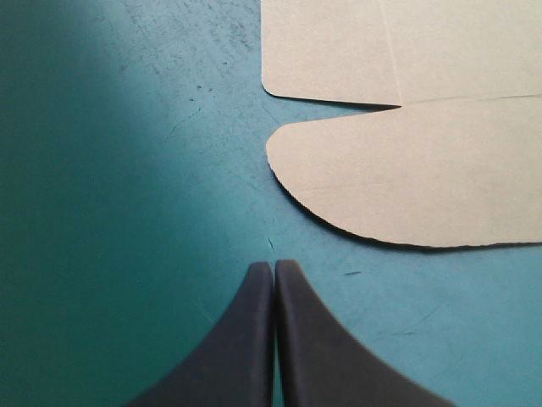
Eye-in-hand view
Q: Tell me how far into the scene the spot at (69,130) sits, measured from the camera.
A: 34.1 centimetres.
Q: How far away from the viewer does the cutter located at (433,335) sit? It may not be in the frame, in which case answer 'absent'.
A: absent
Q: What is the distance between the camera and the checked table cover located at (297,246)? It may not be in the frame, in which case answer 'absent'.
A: absent
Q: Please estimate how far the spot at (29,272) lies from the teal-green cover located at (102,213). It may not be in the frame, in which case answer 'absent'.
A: 5.9 centimetres.
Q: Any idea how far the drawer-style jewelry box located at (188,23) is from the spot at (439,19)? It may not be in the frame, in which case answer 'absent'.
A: absent
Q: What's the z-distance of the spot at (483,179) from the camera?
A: 25.5 centimetres.
